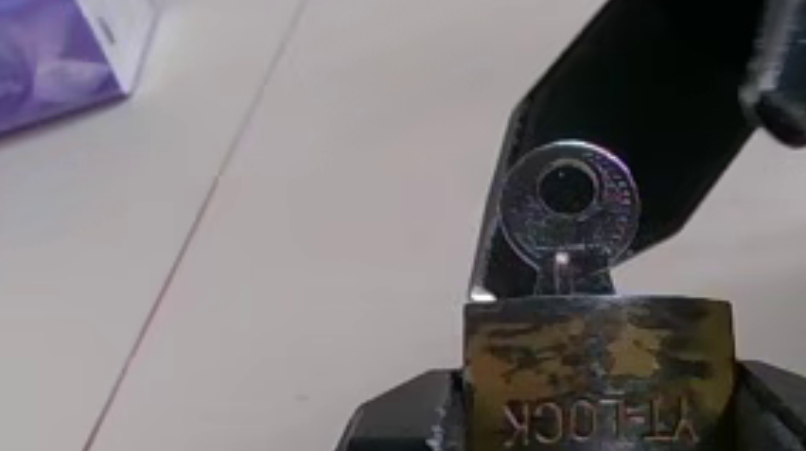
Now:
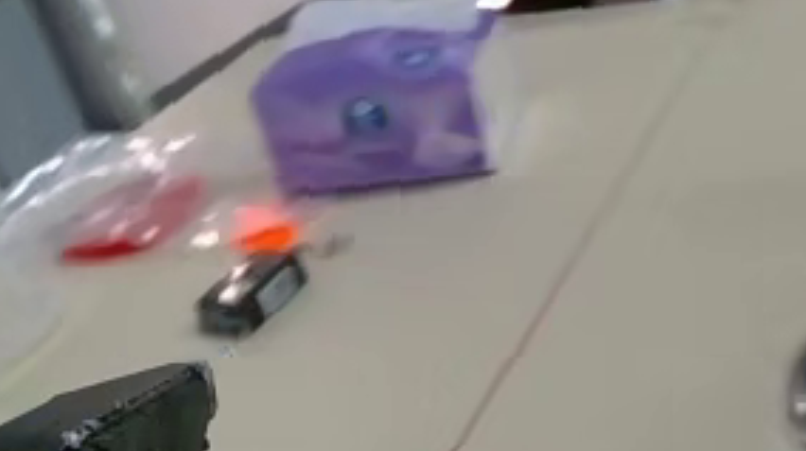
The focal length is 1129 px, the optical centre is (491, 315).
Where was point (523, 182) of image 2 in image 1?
[162, 101]
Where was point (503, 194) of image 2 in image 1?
[141, 118]
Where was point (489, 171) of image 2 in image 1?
[124, 95]
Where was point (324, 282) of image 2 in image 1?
out of view
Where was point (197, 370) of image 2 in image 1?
on the gripper
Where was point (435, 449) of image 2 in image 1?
[78, 424]
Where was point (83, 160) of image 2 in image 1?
out of view
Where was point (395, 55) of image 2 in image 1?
out of view
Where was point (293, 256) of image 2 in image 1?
out of view
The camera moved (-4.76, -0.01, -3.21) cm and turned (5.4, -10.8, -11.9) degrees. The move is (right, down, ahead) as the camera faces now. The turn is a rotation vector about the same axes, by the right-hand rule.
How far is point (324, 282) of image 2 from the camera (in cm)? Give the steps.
Same point in image 1: out of view, so can't triangulate
Depth ≈ 50.9 cm
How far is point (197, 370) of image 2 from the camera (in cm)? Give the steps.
Same point in image 1: it moves with the camera, so can't triangulate
Depth ≈ 9.9 cm
